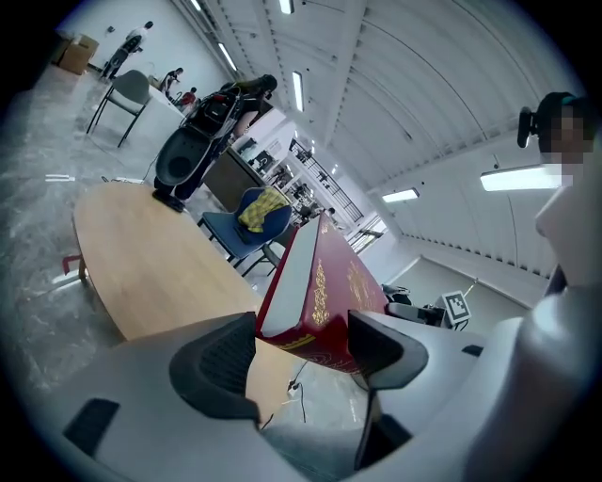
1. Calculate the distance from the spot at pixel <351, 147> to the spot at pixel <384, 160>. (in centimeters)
It comes to 98.2 centimeters.
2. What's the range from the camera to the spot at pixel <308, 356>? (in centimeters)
Its depth is about 10.1 centimeters.
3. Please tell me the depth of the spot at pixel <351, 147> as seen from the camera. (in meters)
Its depth is about 3.015 meters.
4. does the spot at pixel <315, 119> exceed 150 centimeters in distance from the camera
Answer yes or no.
Yes.
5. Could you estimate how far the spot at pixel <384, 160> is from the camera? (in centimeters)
About 248.2 centimeters.
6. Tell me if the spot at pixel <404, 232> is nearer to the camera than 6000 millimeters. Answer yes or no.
Yes.
